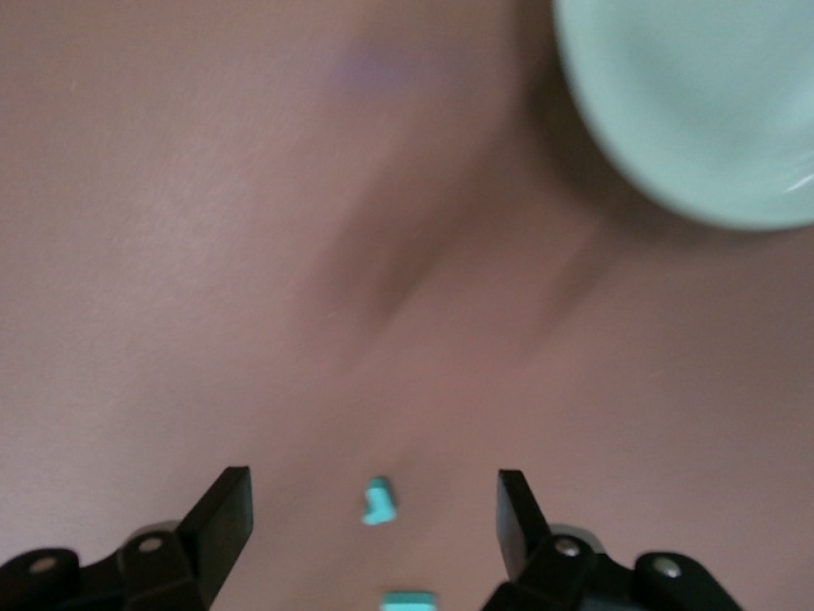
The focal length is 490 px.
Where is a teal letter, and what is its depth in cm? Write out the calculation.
Location: (377, 502)
Opposite edges: (379, 477), (379, 525)
Apparent size = 525 - 477 = 48 px
Real size ≈ 2.8 cm
Depth = focal length × real size / apparent size = 490 × 2.8 / 48 = 28.6 cm
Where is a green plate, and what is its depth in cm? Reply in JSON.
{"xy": [686, 103], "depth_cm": 19.9}
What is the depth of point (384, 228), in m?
0.22
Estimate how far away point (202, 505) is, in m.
0.13
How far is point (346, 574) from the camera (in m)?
0.30
